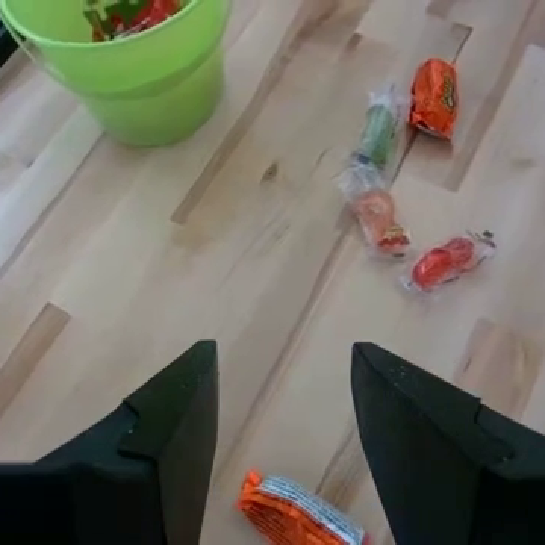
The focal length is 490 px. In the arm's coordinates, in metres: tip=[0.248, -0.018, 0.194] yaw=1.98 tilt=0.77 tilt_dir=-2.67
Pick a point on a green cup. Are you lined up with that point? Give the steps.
Green cup: pixel (144, 77)
Going straight down, the gripper lands at: (281, 444)
Error right in the picture ≈ -0.079 m
Error up in the picture ≈ 0.208 m
Picture right, in the arm's axes = (cos(yaw), sin(yaw)) = (cos(1.98), sin(1.98)) = (-0.398, 0.917)
Picture up, in the arm's axes = (-sin(yaw), cos(yaw)) = (-0.917, -0.398)
Move = error right · picture right + error up · picture up = -0.079 · (-0.398, 0.917) + 0.208 · (-0.917, -0.398) = (-0.159, -0.155) m
New position = tip + move = (0.248, -0.018) + (-0.159, -0.155) = (0.089, -0.173) m
Length of the move = √((-0.159)² + (-0.155)²) = 0.222 m
Lined up (within 0.02 m)? 0.222 ≥ 0.02, so no
